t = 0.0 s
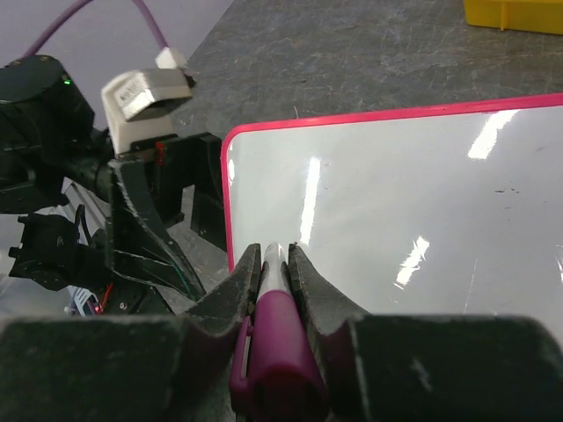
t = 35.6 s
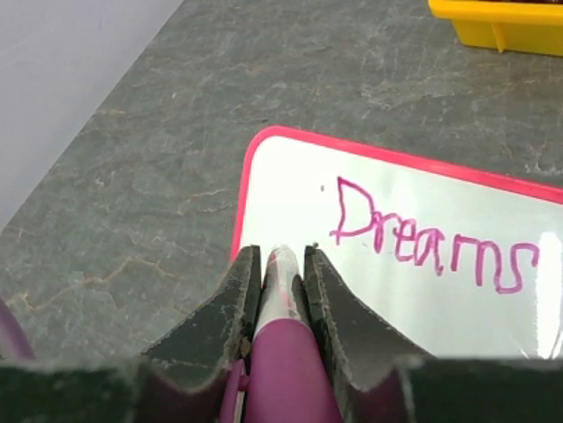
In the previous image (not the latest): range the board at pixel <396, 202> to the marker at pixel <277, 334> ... 15.4 centimeters.
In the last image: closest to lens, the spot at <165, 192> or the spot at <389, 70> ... The spot at <389, 70>.
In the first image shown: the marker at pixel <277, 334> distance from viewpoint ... 7.2 centimeters.
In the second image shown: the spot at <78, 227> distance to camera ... 67.4 centimeters.
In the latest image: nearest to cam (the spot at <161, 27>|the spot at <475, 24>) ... The spot at <475, 24>.
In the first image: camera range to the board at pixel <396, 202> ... 20.6 centimeters.
